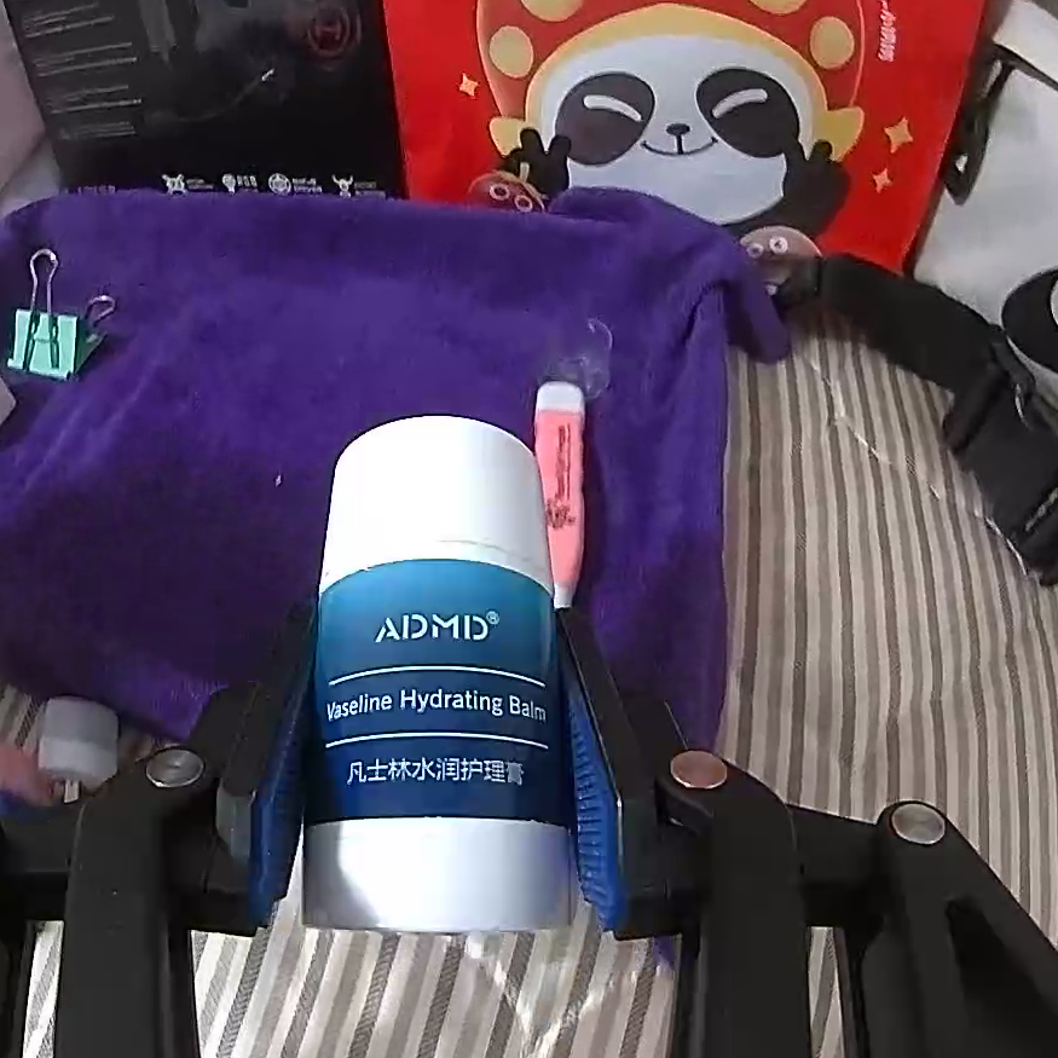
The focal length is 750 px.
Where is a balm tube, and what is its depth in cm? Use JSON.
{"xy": [441, 669], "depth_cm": 8.8}
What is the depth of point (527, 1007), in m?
0.138
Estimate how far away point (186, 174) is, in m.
0.354
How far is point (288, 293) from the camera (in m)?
0.306
